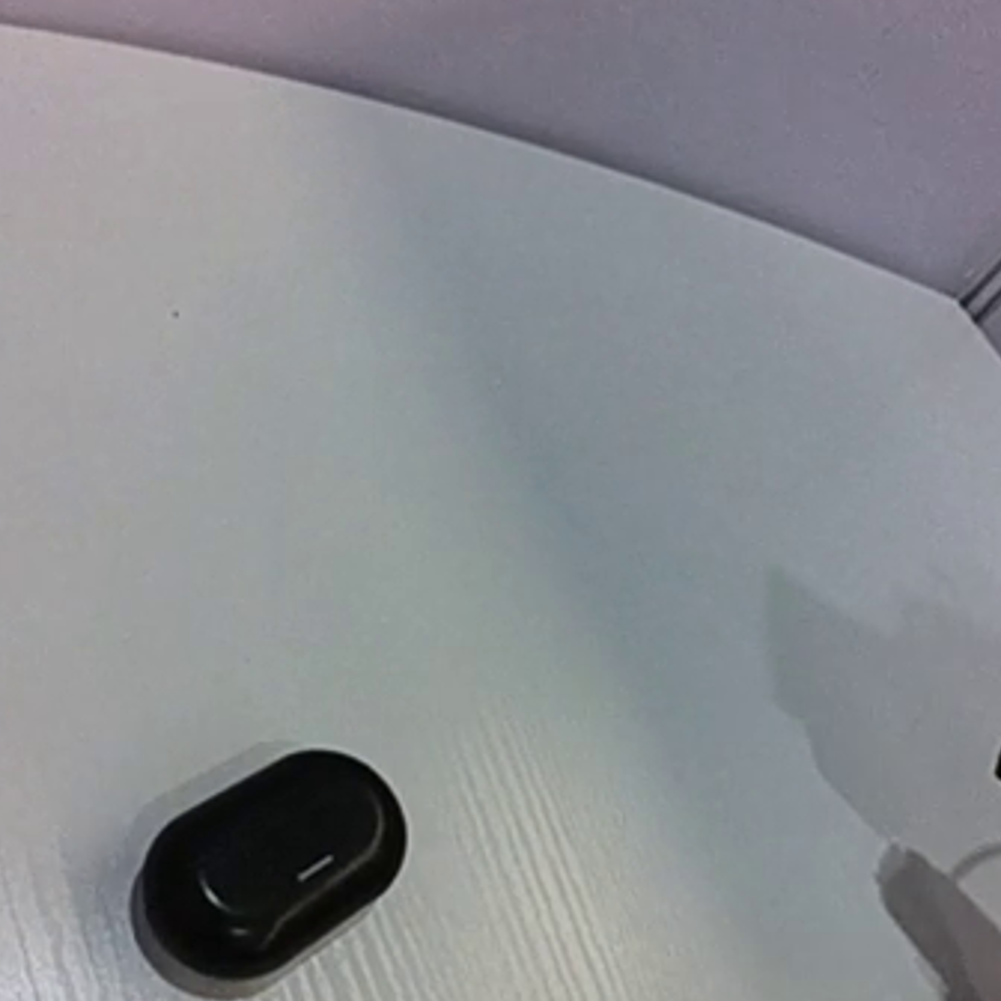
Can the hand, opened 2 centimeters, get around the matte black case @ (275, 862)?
No
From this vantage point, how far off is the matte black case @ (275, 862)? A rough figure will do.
8 inches
